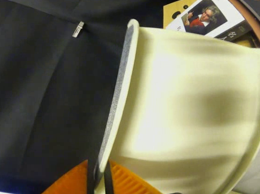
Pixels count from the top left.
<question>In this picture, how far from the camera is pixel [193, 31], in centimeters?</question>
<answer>37.4 cm</answer>
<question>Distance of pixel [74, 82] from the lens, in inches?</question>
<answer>28.4 in</answer>
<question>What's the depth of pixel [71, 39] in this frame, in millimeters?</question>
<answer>711 mm</answer>
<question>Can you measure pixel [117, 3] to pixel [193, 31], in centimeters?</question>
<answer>47.6 cm</answer>
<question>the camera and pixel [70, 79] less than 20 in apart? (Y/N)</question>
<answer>N</answer>
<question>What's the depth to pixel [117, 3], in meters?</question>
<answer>0.631 m</answer>
